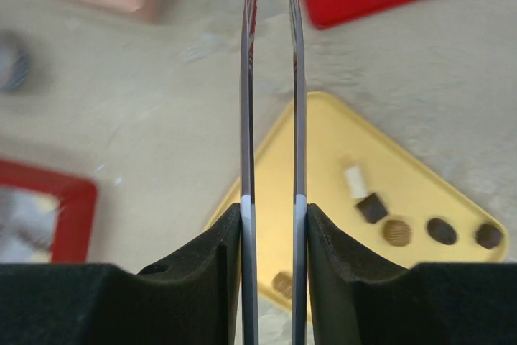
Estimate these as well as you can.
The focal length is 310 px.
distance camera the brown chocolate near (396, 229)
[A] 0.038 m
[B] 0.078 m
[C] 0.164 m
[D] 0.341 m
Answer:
[D] 0.341 m
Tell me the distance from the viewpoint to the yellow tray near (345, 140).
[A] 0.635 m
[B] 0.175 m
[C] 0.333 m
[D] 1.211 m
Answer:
[C] 0.333 m
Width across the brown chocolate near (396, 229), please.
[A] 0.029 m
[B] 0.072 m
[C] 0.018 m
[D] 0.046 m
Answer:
[A] 0.029 m
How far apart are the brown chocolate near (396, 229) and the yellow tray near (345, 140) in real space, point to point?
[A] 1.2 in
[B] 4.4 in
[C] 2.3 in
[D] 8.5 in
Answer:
[B] 4.4 in
